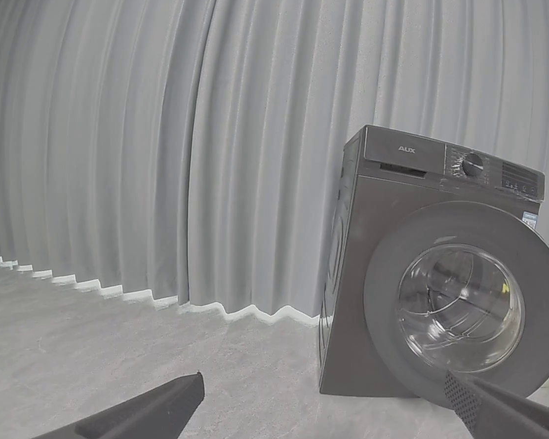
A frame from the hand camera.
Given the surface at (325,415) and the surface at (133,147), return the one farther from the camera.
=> surface at (133,147)
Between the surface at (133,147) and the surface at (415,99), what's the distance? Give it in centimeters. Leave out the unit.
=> 131.0
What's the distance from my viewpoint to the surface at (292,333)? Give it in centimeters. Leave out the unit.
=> 109.4
